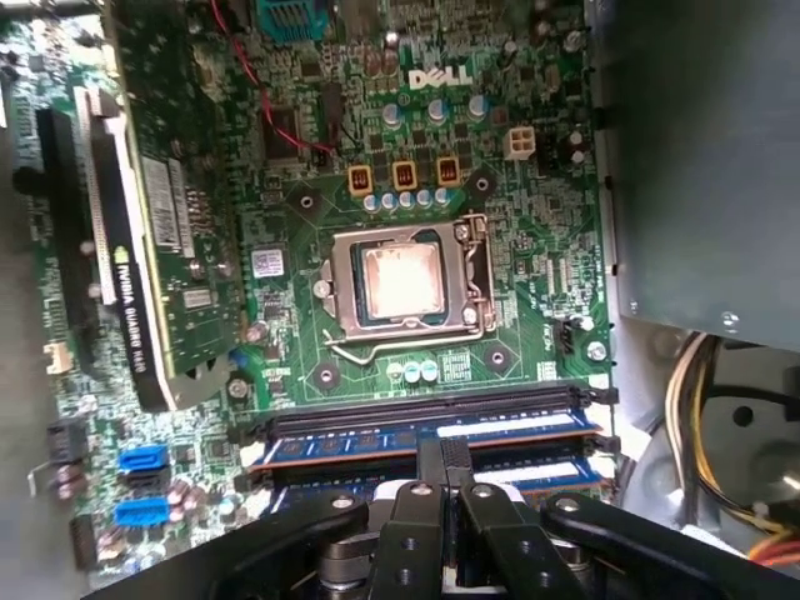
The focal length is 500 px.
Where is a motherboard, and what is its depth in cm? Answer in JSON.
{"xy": [343, 215], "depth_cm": 21.0}
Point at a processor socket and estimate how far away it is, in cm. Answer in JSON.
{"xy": [401, 281], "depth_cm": 20.8}
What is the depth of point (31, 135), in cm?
20.4
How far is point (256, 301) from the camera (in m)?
0.214
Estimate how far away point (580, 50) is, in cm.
20.7
